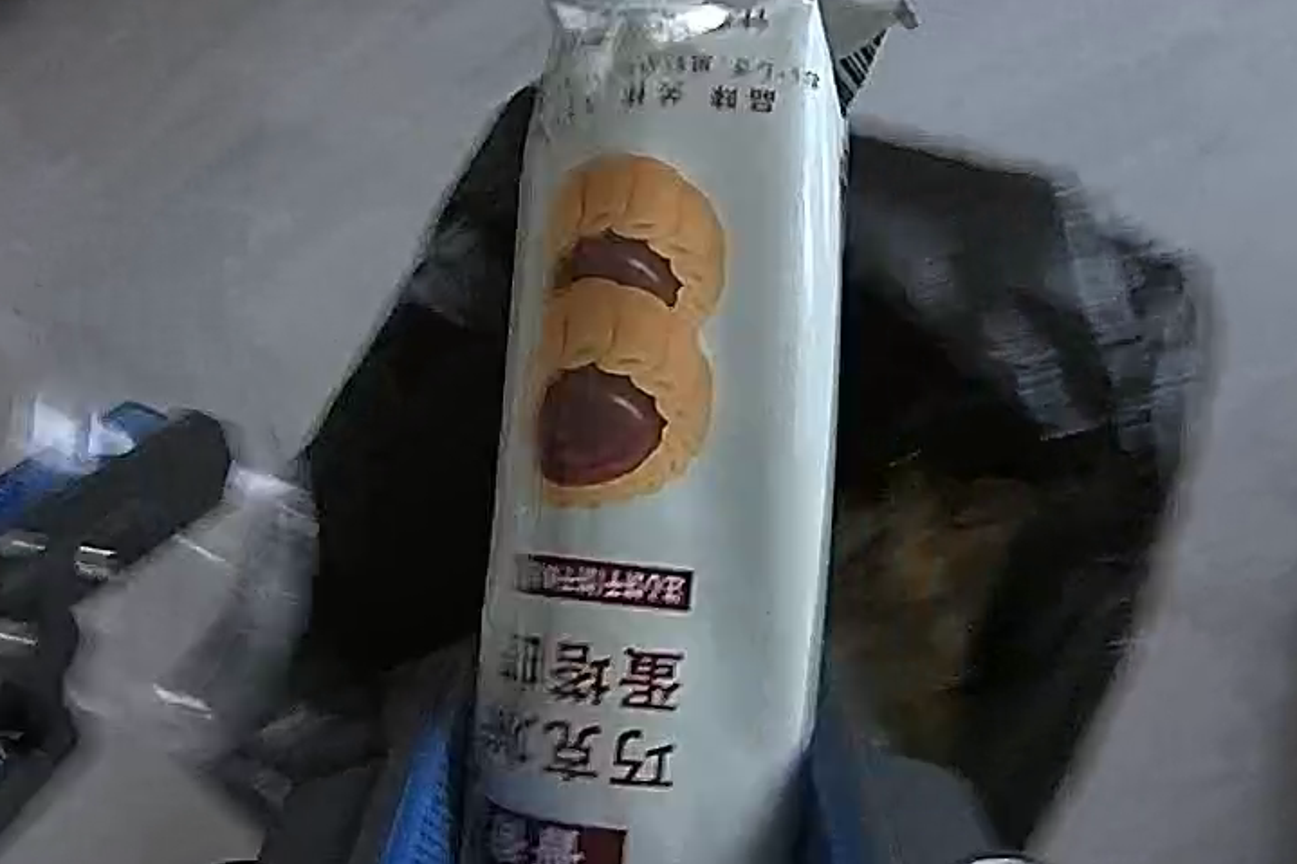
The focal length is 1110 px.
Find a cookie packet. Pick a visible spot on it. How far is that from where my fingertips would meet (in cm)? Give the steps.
Where the fingertips would meet: at (635, 712), depth ≈ 12.9 cm
Cookie packet: at (675, 302), depth ≈ 10.8 cm
Ahead = object depth − fingertip depth = 10.8 − 12.9 = -2.1 cm
Right of the fingertips ≈ 0.4 cm
Down from the fingertips ≈ -4.7 cm
Total distance = √(ahead² + right² + down²) = √((-2.1)² + 0.4² + (-4.7)²) = 5.2 cm
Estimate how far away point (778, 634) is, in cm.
10.6
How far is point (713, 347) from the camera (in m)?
0.108
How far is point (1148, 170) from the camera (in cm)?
61.9
